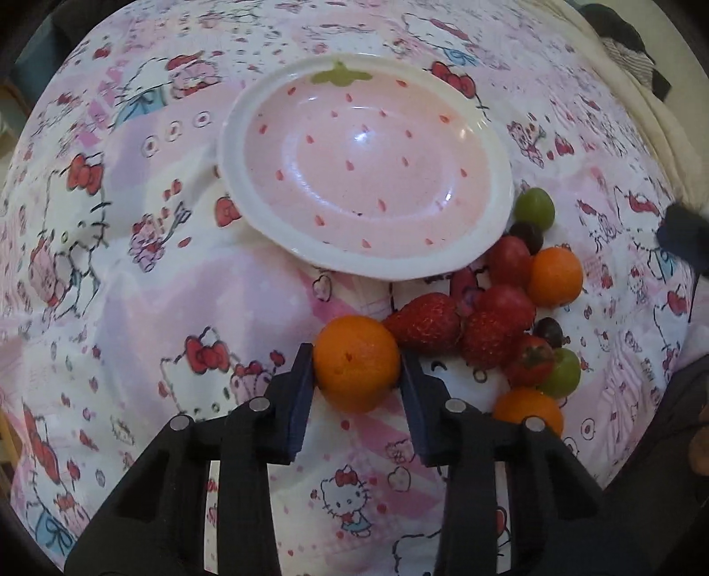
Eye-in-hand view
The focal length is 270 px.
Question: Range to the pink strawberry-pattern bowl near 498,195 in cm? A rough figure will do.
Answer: 16

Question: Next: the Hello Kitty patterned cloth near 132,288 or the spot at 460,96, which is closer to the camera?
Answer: Hello Kitty patterned cloth near 132,288

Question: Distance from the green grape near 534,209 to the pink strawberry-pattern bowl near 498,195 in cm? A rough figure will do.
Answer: 3

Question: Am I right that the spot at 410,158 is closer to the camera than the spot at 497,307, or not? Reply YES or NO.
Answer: NO

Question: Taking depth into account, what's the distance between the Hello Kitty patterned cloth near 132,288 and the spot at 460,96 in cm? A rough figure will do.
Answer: 27

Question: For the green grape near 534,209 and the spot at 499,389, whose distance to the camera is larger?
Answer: green grape near 534,209

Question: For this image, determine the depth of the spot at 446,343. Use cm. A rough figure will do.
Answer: 13

